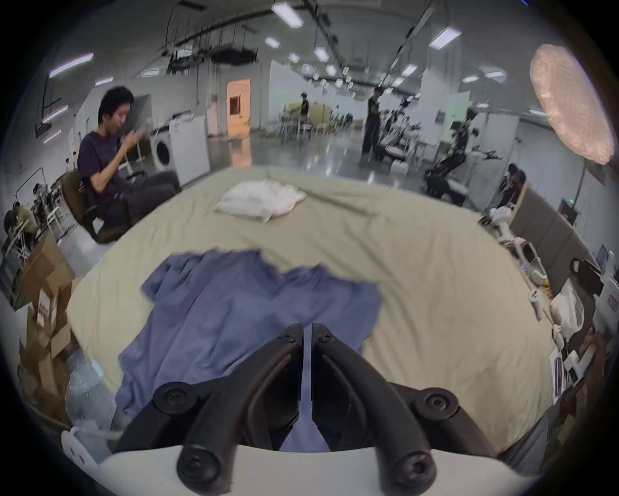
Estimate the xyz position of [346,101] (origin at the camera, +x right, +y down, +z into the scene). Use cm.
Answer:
(125.8, -502.8, 487.3)

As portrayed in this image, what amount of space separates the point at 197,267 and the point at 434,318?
0.52 meters

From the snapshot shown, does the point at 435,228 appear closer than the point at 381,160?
Yes

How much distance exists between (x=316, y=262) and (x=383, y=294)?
166 mm

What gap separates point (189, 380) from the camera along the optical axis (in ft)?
0.60

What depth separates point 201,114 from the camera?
4735mm

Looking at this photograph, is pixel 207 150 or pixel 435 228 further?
pixel 207 150

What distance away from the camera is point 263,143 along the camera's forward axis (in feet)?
13.69

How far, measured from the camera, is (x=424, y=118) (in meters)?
3.74

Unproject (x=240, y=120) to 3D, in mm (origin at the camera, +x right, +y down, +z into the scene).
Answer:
(-2685, -4919, 5560)

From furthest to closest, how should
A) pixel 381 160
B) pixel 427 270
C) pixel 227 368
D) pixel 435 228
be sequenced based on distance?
pixel 381 160 → pixel 435 228 → pixel 427 270 → pixel 227 368

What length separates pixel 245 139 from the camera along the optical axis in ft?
15.30

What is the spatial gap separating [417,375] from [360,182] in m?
0.86

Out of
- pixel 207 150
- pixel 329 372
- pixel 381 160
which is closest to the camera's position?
pixel 329 372

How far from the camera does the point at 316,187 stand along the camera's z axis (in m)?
0.77

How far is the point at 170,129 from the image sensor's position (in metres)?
1.37

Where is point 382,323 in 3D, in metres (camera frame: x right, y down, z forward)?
(0.138, 0.141, 0.311)

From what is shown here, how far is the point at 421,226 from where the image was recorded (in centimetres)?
60.0

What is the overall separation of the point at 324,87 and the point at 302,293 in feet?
23.30

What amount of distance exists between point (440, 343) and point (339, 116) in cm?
695.1

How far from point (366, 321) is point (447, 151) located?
2.98 m

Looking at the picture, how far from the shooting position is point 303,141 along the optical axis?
444.1 centimetres

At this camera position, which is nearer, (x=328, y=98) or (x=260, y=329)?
(x=260, y=329)
